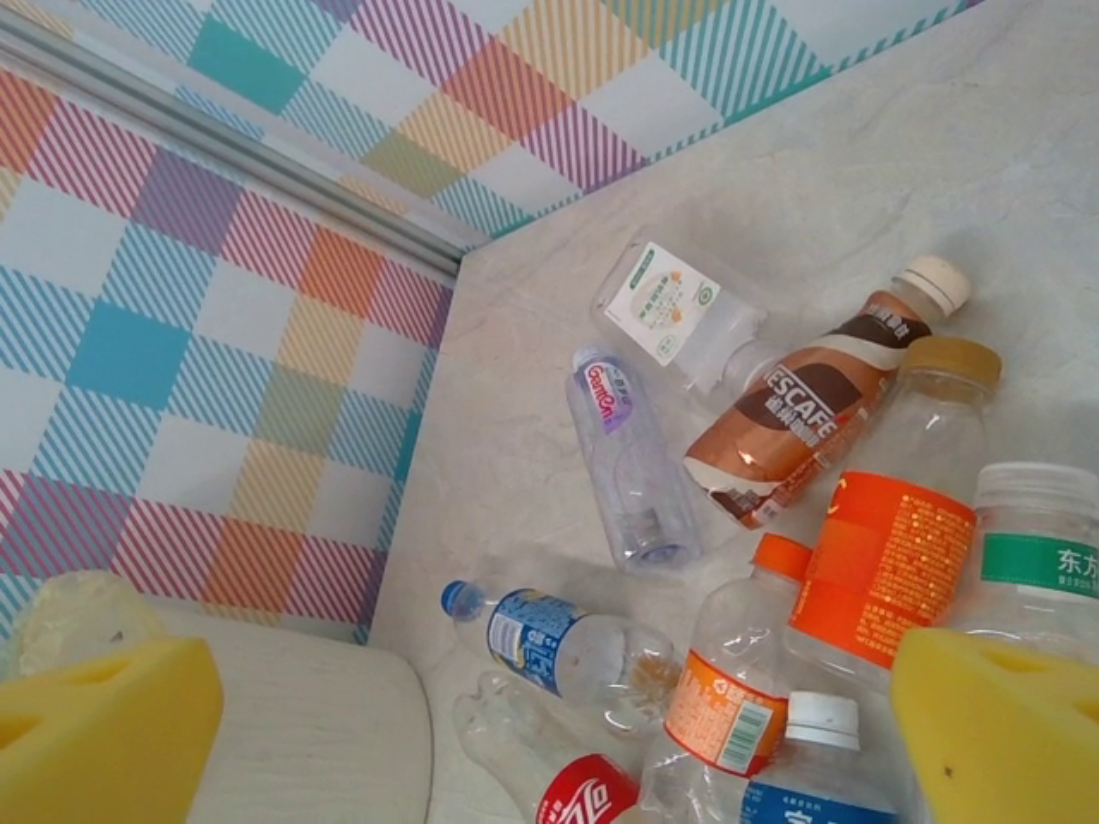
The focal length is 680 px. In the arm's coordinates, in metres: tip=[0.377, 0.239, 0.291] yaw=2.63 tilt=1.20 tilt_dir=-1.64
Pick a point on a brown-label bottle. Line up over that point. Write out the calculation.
Brown-label bottle: at (802, 412)
Where the gripper would land: right of the picture
Gap right in the picture ≈ -0.057 m
Gap up in the picture ≈ 0.156 m
Picture right, in the arm's axes = (cos(yaw), sin(yaw)) = (cos(2.63), sin(2.63)) = (-0.872, 0.490)
Picture up, in the arm's axes = (-sin(yaw), cos(yaw)) = (-0.490, -0.872)
Move = gap right × picture right + gap up × picture up = -0.057 × (-0.872, 0.490) + 0.156 × (-0.490, -0.872) = (-0.027, -0.164) m
Goal = tip + move = (0.377, 0.239) + (-0.027, -0.164) = (0.350, 0.075) m
Length of the move = √((-0.027)² + (-0.164)²) = 0.166 m
Already lined up (within 0.02 m)? 0.166 ≥ 0.02, so no
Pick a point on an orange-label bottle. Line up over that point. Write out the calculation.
Orange-label bottle: at (890, 553)
Where the gripper would land: right of the picture
Gap right in the picture ≈ -0.034 m
Gap up in the picture ≈ 0.076 m
Picture right, in the arm's axes = (cos(yaw), sin(yaw)) = (cos(2.63), sin(2.63)) = (-0.872, 0.490)
Picture up, in the arm's axes = (-sin(yaw), cos(yaw)) = (-0.490, -0.872)
Move = gap right × picture right + gap up × picture up = -0.034 × (-0.872, 0.490) + 0.076 × (-0.490, -0.872) = (-0.008, -0.083) m
Goal = tip + move = (0.377, 0.239) + (-0.008, -0.083) = (0.369, 0.156) m
Length of the move = √((-0.008)² + (-0.083)²) = 0.083 m
Already lined up (within 0.02 m)? 0.083 ≥ 0.02, so no
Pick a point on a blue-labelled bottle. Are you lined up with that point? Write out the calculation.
Blue-labelled bottle: at (639, 484)
Where the gripper would land: right of the picture
Gap right in the picture ≈ -0.172 m
Gap up in the picture ≈ 0.161 m
Picture right, in the arm's axes = (cos(yaw), sin(yaw)) = (cos(2.63), sin(2.63)) = (-0.872, 0.490)
Picture up, in the arm's axes = (-sin(yaw), cos(yaw)) = (-0.490, -0.872)
Move = gap right × picture right + gap up × picture up = -0.172 × (-0.872, 0.490) + 0.161 × (-0.490, -0.872) = (0.071, -0.225) m
Goal = tip + move = (0.377, 0.239) + (0.071, -0.225) = (0.448, 0.014) m
Length of the move = √(0.071² + (-0.225)²) = 0.236 m
Lined up (within 0.02 m)? 0.236 ≥ 0.02, so no
